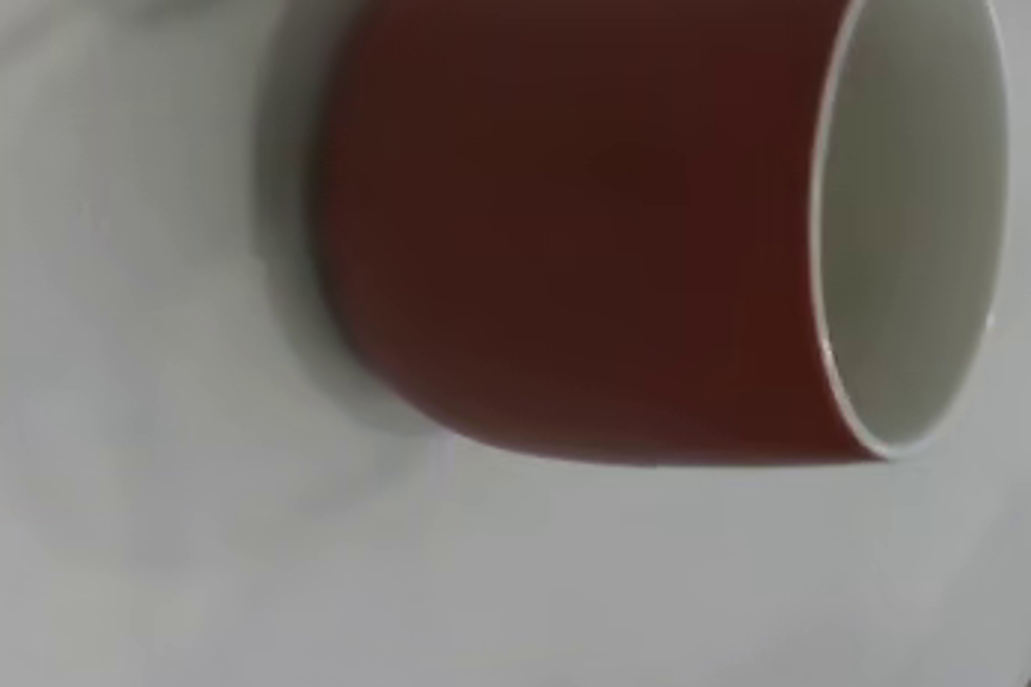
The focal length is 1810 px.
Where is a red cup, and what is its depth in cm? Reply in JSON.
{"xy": [661, 176], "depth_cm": 24.5}
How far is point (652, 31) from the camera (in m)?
0.253
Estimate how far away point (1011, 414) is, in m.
0.598
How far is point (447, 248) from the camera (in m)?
0.262
